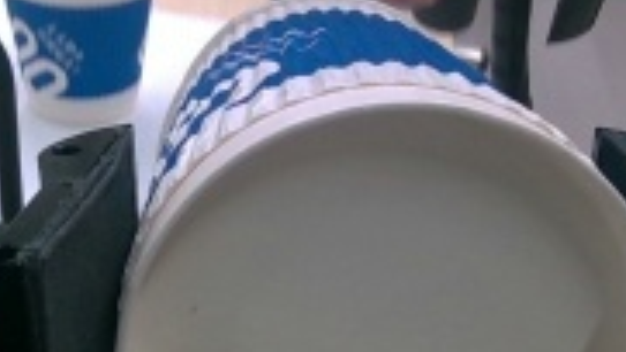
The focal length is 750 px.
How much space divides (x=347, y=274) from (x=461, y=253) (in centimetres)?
1.2

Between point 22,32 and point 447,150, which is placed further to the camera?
point 22,32

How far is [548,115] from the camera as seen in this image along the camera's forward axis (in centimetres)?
184.4

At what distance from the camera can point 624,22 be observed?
2.475 metres

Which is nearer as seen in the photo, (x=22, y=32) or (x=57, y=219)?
(x=57, y=219)

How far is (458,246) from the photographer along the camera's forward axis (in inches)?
3.00

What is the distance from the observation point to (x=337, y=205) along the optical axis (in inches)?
2.92

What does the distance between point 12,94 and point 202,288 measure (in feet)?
0.457

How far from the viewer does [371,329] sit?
3.13 inches

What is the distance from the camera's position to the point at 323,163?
7.1 cm

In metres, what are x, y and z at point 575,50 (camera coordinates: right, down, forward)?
(0.769, -0.370, 2.214)

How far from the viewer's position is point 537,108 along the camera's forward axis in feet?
6.139

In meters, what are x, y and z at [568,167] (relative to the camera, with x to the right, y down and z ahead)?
(0.024, -0.001, 0.071)

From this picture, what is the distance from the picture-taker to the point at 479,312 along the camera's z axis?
0.079 m

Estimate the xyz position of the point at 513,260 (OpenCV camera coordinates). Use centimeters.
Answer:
(2.0, 0.9, 7.6)

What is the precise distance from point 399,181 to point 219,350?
0.027 m

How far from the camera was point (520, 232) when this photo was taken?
0.075 metres
